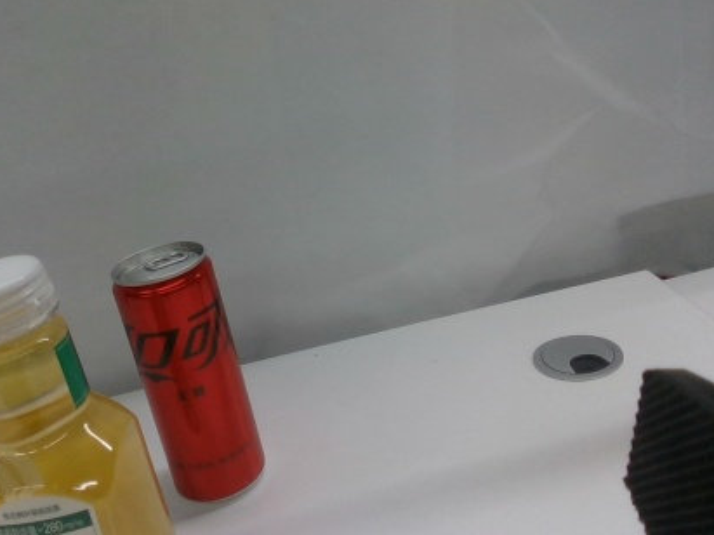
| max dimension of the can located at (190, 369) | 15 cm |
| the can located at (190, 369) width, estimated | 5 cm |
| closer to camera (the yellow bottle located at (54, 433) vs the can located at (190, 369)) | The yellow bottle |
